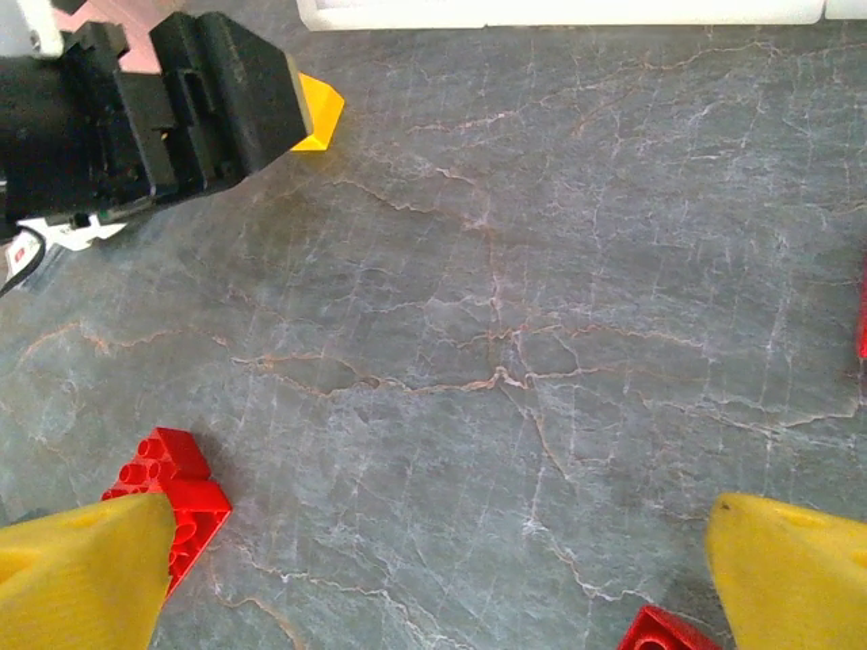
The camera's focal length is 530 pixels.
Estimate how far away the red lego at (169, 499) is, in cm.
25.2
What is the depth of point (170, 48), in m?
0.190
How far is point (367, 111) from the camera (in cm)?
28.3
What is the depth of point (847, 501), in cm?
13.7
